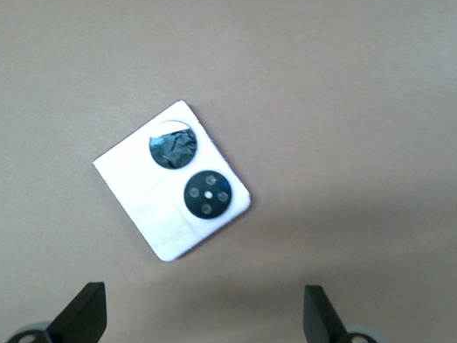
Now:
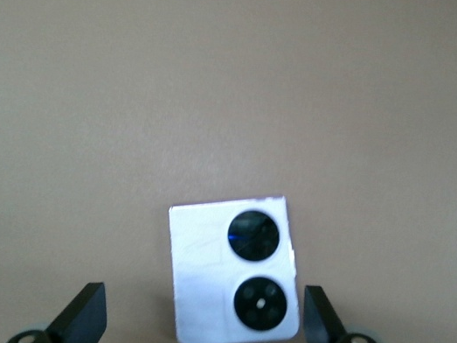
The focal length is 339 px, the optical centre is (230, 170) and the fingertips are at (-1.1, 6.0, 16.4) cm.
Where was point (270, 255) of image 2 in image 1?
[195, 152]
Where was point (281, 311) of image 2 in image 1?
[228, 190]
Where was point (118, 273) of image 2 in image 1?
[87, 238]
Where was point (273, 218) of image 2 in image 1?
[182, 122]
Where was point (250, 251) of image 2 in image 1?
[177, 159]
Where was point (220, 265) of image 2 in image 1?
[160, 184]
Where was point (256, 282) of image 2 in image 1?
[195, 180]
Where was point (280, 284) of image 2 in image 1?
[216, 170]
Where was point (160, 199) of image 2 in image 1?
[85, 160]
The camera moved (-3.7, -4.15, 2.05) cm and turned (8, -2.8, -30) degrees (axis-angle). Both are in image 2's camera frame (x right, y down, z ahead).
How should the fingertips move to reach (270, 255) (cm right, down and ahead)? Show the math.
In image 1: (195, 152)
Lens distortion: small
Corrected for the turn = (195, 152) rotated by (-8, 2.8, 30) degrees = (212, 186)
Parallax in y = 186 − 255 = -69 px
Pixels from centre = 186 − 170 = 16 px
Depth = (focal length × move down − pixels from centre × move ahead) / parallax = (339 × (-4.15) − 16 × 2.05) / (-69) = (-1406.85 − 32.8) / (-69) = -1439.65 / (-69) = 20.9 cm
Right of the camera = (x − centre x) × depth / focal length = (270 − 230) × 20.9 / 339 = 2.5 cm
Down from the camera = (y − centre y) × depth / focal length = (255 − 170) × 20.9 / 339 = 5.2 cm
Offset = (right, down, depth) − fingertips = (2.5, 5.2, 20.9) − (-1.1, 6.0, 16.4) = (3.6, -0.8, 4.5) cm
Between the fingers? no
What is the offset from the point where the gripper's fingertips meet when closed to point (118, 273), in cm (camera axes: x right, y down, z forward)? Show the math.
In image 1: (87, 238)
Lens distortion: small
Corrected for the turn = (87, 238) rotated by (-8, 2.8, 30) degrees = (76, 207)
Parallax in y = 207 − 273 = -66 px
Pixels from centre = 207 − 170 = 37 px
Depth = (focal length × move down − pixels from centre × move ahead) / parallax = (339 × (-4.15) − 37 × 2.05) / (-66) = (-1406.85 − 75.85) / (-66) = -1482.7 / (-66) = 22.5 cm
Right of the camera = (x − centre x) × depth / focal length = (118 − 230) × 22.5 / 339 = -7.4 cm
Down from the camera = (y − centre y) × depth / focal length = (273 − 170) × 22.5 / 339 = 6.8 cm
Offset = (right, down, depth) − fingertips = (-7.4, 6.8, 22.5) − (-1.1, 6.0, 16.4) = (-6.3, 0.8, 6.1) cm
Between the fingers? no
